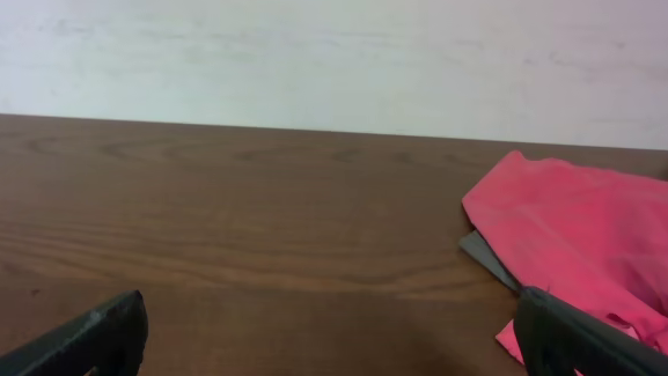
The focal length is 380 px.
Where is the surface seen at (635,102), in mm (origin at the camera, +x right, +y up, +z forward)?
(451, 129, 563)

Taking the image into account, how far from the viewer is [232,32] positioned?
529 millimetres

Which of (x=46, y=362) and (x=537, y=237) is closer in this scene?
(x=46, y=362)

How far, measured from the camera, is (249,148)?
543mm

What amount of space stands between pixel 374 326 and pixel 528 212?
21.1 centimetres

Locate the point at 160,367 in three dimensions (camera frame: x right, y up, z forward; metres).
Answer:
(-0.119, -0.123, 0.255)

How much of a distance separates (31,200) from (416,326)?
426mm

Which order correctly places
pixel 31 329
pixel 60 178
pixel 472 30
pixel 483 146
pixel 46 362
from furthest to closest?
pixel 483 146, pixel 472 30, pixel 60 178, pixel 31 329, pixel 46 362

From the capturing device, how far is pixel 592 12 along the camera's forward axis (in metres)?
0.504

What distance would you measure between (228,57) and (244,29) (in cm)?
4.8

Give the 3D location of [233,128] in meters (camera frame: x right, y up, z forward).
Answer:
(-0.161, 0.094, 0.596)

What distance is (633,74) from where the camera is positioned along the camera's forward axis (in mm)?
543

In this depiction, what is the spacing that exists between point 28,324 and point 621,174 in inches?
26.34

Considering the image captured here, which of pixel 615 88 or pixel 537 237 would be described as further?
pixel 615 88

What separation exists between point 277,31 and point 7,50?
414mm

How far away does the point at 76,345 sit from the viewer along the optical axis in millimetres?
70

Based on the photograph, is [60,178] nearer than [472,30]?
Yes

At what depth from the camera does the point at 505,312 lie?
31.2cm

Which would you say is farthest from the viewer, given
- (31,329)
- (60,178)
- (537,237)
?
(60,178)

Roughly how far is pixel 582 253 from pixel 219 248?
337 millimetres

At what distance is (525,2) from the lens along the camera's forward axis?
50.1 cm

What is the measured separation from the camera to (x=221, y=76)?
56.2 cm

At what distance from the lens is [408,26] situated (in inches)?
20.43
